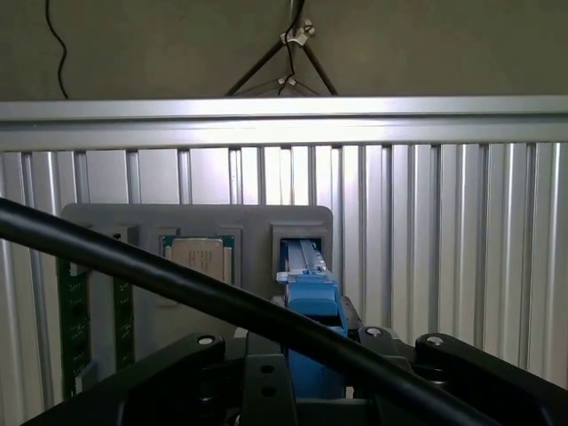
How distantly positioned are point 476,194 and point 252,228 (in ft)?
0.61

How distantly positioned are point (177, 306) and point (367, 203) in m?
0.17

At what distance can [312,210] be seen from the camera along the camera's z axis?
27.1 cm

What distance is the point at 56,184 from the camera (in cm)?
26.5

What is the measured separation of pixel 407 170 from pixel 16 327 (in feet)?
1.10

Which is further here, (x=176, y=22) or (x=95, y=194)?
(x=176, y=22)

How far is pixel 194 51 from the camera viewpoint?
1.06 m

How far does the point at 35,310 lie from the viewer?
273 mm

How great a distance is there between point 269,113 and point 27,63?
3.765ft

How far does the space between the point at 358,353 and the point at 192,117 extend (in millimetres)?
234

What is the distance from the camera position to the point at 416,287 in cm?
28.7

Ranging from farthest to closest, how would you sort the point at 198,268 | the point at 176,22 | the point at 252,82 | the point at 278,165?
the point at 176,22 > the point at 252,82 > the point at 278,165 > the point at 198,268

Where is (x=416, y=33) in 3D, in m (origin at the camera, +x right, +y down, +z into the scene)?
(0.425, -0.587, 1.106)

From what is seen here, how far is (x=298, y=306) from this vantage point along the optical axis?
0.394 feet

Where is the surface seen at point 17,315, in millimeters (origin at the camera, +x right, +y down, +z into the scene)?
(-211, 78, 273)

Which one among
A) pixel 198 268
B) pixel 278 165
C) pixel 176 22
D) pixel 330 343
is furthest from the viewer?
pixel 176 22

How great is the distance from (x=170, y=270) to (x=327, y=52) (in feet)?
3.78

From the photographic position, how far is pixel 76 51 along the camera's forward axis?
3.429ft

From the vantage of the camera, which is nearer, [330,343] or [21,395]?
[330,343]

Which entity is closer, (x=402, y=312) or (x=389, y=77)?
(x=402, y=312)

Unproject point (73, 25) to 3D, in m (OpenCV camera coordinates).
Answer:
(-0.636, -0.579, 1.042)

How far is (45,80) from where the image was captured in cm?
104.5

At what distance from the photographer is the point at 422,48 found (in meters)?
1.11
